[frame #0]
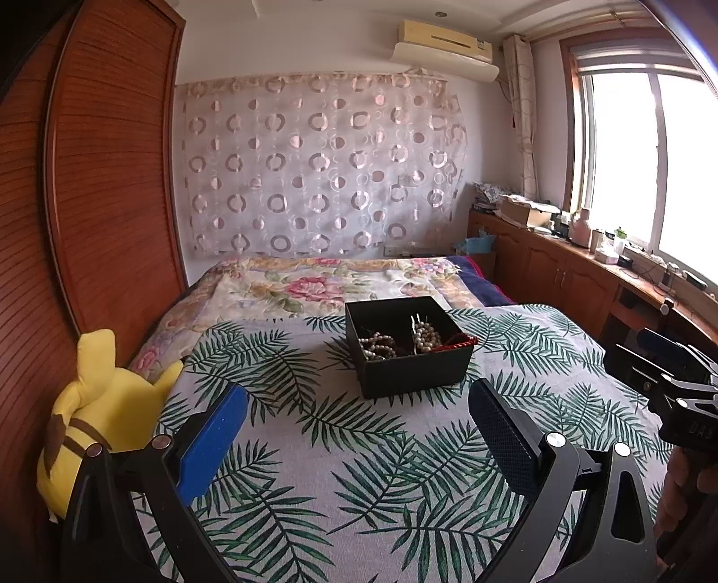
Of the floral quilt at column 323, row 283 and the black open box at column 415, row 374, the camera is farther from the floral quilt.
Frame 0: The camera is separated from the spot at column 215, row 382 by 30.7 centimetres.
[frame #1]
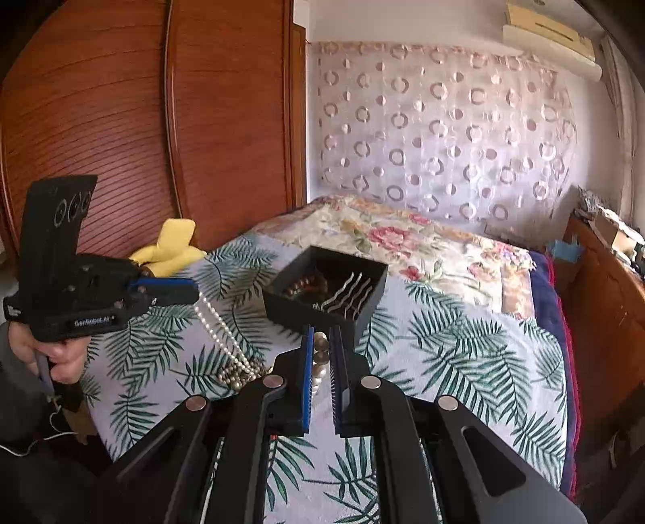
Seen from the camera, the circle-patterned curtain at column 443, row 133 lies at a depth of 155.2 centimetres.
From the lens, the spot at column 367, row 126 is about 184.2 centimetres away.
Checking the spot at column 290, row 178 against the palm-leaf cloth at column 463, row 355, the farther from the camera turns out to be the spot at column 290, row 178.
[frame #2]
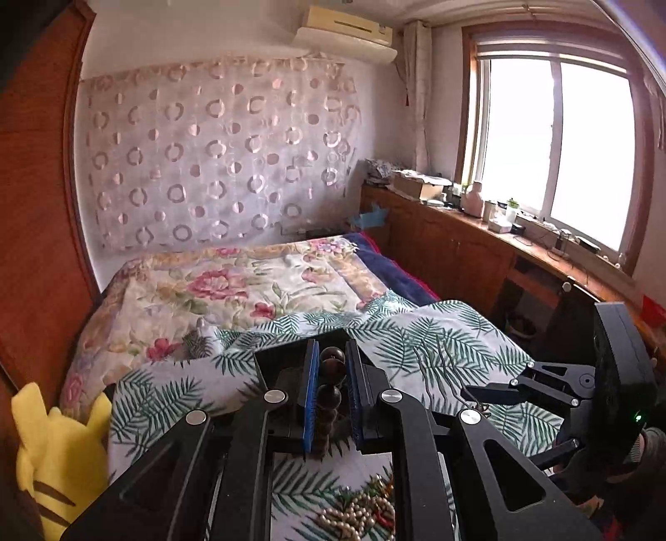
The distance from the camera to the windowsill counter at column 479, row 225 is 133.1 centimetres.
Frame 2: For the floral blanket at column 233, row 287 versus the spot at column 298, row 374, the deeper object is the floral blanket at column 233, row 287.
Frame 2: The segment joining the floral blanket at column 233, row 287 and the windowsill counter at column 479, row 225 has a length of 139.2 centimetres.
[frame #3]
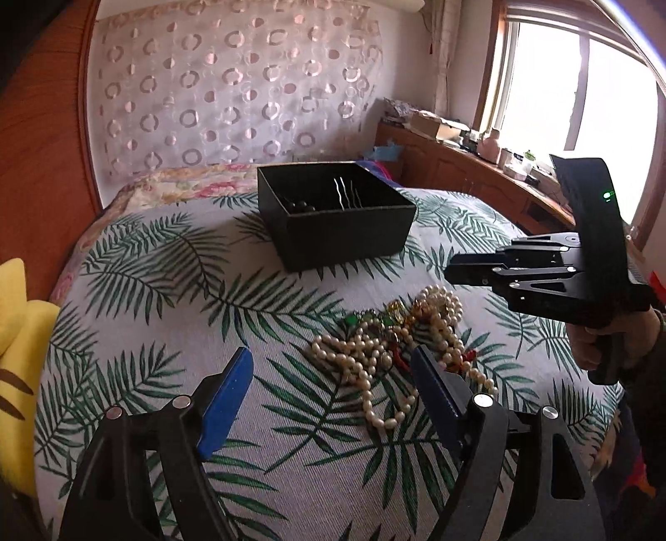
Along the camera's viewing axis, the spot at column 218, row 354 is 15.3 centimetres out.
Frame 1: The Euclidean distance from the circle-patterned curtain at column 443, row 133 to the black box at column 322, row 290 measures 188.7 centimetres.
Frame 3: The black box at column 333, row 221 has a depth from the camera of 19.8 centimetres.
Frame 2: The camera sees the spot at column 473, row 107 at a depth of 143.3 centimetres.
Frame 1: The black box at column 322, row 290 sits 36.1 centimetres from the camera.
